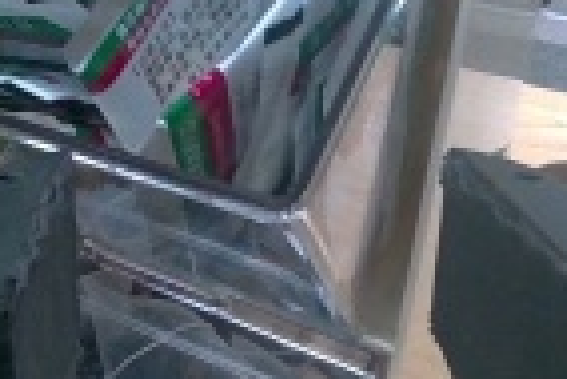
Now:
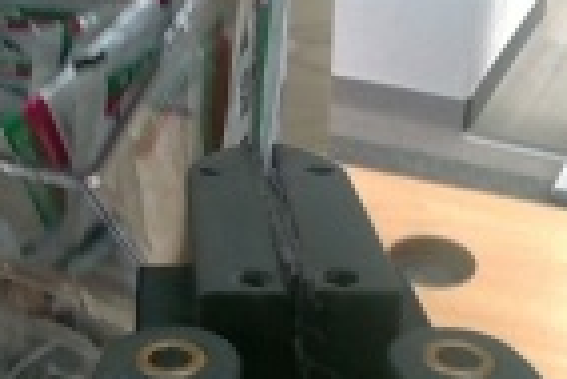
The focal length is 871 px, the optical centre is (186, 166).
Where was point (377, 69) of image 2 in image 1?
out of view
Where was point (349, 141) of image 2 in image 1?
hidden
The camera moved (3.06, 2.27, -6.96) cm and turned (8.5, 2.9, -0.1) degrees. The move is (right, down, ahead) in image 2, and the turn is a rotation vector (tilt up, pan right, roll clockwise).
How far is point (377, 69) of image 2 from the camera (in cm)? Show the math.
Same point in image 1: out of view, so can't triangulate
Depth: about 197.4 cm
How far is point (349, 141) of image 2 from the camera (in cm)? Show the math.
Same point in image 1: hidden, so can't triangulate
Depth: about 189.0 cm
